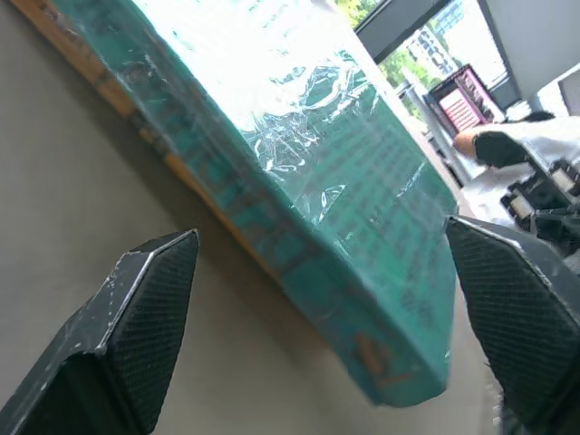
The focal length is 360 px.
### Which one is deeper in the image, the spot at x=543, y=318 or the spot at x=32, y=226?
the spot at x=32, y=226

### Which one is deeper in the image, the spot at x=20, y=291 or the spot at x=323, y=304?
the spot at x=323, y=304

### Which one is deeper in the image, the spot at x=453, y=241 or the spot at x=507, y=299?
the spot at x=453, y=241

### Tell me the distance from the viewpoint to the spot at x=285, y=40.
~16.2 centimeters

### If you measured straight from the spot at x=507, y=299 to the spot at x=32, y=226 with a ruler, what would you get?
~11.6 centimeters

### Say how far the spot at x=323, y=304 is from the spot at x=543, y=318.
~6.8 centimeters

